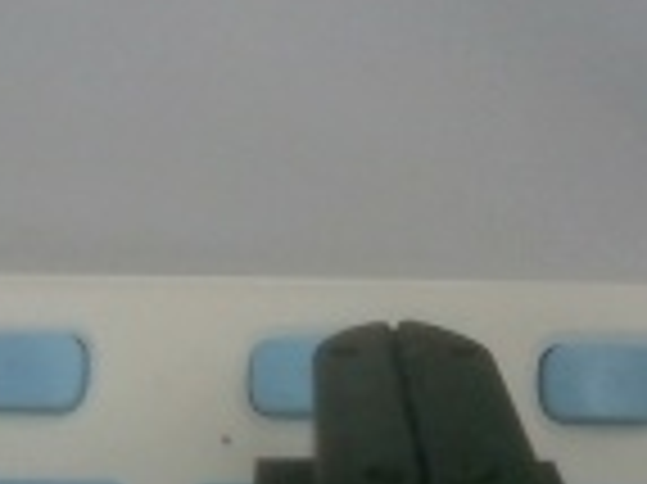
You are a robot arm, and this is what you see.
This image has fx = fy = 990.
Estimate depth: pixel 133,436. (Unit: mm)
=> Approximately 139mm.
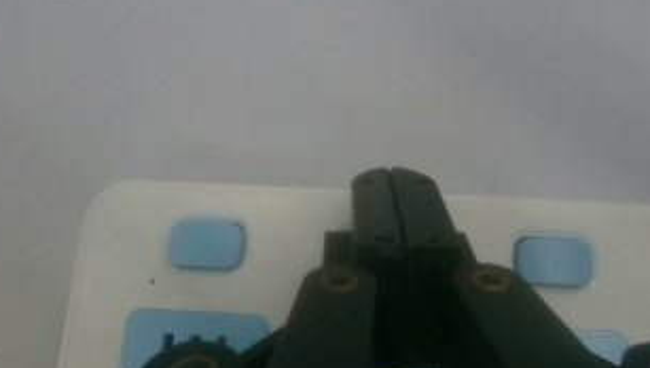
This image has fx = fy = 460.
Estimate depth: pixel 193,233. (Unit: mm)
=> Approximately 114mm.
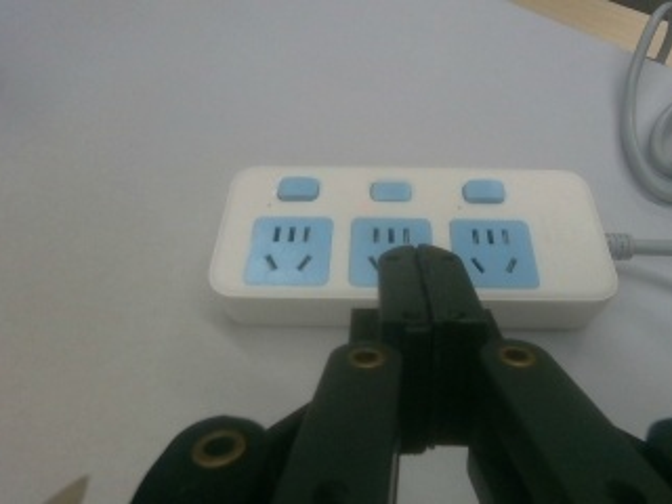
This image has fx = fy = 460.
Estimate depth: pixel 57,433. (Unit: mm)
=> Approximately 188mm.
